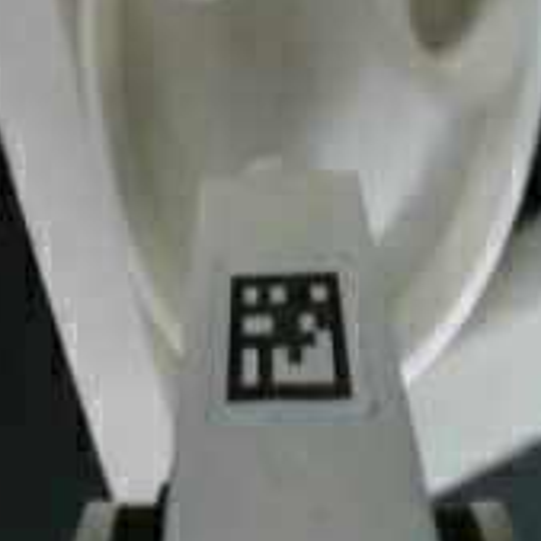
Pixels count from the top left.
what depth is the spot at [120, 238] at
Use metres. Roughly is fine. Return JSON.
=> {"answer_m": 0.12}
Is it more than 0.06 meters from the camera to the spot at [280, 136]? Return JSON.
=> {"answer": true}
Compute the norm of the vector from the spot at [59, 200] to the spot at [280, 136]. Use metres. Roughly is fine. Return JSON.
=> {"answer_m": 0.06}
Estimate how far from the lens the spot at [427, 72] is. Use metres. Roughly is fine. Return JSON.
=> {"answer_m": 0.12}
